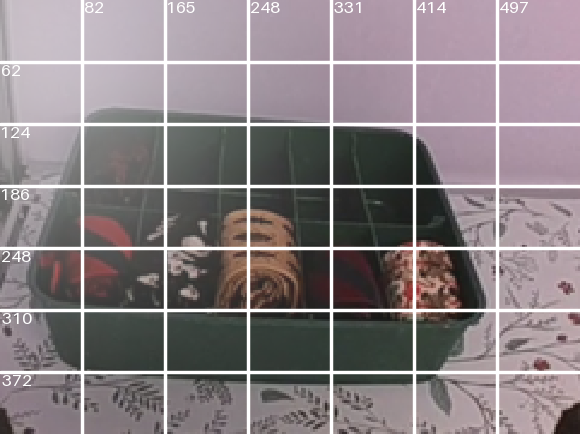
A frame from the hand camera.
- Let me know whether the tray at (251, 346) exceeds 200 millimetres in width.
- Yes
